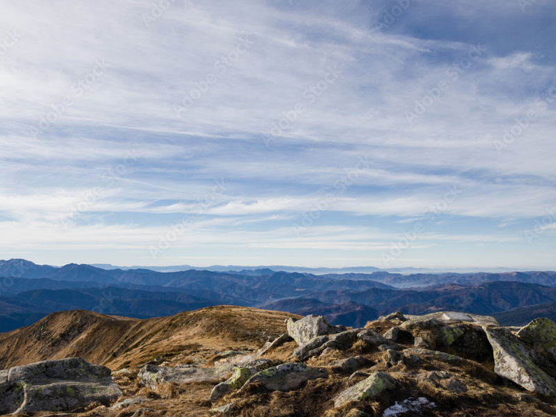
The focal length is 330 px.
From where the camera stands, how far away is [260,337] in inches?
1942

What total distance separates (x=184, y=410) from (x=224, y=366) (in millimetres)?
8878

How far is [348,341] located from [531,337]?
12.4 m

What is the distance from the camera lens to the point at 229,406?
47.4 ft

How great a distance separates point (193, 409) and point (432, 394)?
11276mm

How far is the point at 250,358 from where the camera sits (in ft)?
87.3

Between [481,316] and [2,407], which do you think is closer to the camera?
[2,407]

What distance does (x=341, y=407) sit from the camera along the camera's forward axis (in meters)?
14.0

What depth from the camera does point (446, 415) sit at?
14.5m

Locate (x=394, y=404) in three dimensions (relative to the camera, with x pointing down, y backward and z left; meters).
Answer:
(8.59, -14.67, -5.00)

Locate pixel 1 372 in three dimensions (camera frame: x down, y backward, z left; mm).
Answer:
(10998, -20522, 18367)

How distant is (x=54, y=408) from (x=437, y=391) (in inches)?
793

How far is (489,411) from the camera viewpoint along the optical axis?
1508 centimetres

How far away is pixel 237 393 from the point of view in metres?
16.0

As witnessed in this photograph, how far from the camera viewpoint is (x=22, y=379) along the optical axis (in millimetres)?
19407

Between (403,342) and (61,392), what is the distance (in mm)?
22503

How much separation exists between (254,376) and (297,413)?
11.2 feet

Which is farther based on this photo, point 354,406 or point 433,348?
point 433,348

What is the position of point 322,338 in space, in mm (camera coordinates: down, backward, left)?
(9256, -23514, -3018)

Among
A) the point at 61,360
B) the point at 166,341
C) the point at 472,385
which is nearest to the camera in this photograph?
the point at 472,385

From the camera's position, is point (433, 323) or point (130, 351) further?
point (130, 351)

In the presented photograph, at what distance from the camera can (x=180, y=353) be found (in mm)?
40108

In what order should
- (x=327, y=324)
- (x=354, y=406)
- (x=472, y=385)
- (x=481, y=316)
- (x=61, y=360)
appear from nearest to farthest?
(x=354, y=406) < (x=472, y=385) < (x=61, y=360) < (x=327, y=324) < (x=481, y=316)
